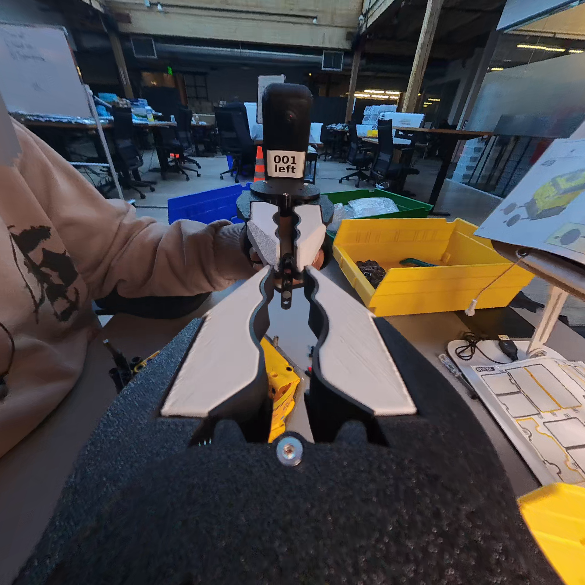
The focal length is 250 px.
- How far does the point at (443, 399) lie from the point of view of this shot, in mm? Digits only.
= 66
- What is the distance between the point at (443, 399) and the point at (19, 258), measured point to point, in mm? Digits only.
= 389
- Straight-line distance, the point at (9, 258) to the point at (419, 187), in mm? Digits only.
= 5165
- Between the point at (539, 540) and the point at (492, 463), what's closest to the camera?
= point at (492, 463)
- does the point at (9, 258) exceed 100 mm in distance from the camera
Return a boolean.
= True
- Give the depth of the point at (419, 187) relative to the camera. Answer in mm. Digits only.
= 4362
